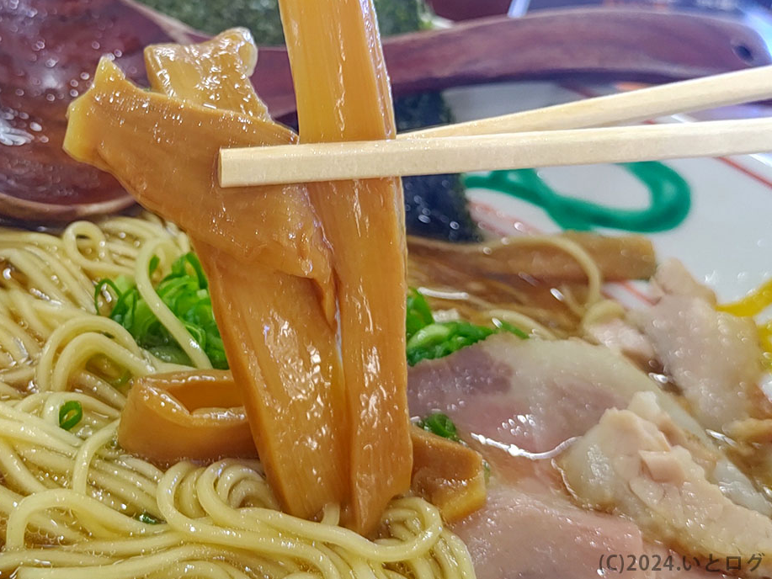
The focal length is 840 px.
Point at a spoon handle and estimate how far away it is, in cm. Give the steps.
Location: (548, 53)
Opposite edges: (253, 77), (758, 37)
Span in the image = √((758 - 253)² + (77 - 37)²) = 507 px
Actual span ≈ 9.7 cm
Depth = focal length · actual span / span in the image = 840 · 9.7 / 507 = 16.1 cm
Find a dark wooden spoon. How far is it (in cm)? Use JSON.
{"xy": [51, 24], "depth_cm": 15.4}
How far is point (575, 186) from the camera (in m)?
0.160
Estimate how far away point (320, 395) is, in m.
0.096
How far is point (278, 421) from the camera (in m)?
0.094
